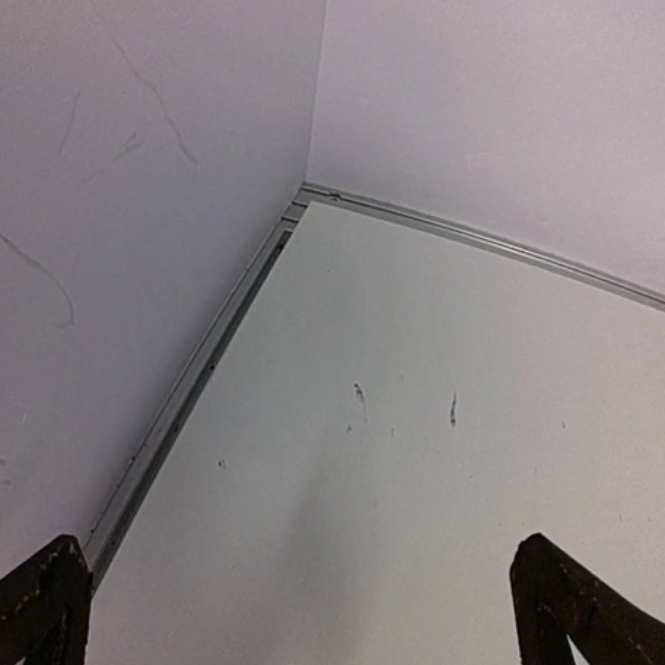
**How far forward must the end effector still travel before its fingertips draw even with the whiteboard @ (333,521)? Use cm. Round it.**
Around 12 cm to go.

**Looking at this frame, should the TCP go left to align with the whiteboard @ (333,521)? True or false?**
False.

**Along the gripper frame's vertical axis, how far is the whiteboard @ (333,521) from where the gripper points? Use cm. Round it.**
It's 12 cm down.

